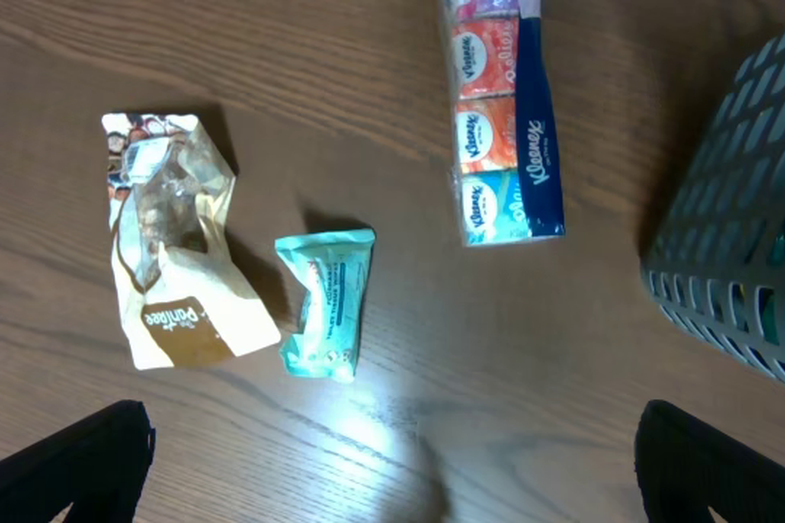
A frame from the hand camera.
If every pixel's x is replaced by the image width minus x, which side of the plastic packet at (505, 172) does the small teal soft packet at (327, 256) land on, left or right?
Answer: Right
If a robot correctly reported which side of the small teal soft packet at (327, 256) the plastic packet at (505, 172) is on, what did it report, right or left?
Answer: Right
I want a half-size crop that excludes the snack bag at (194, 317). Which half do I discard, left or right?
Answer: Left
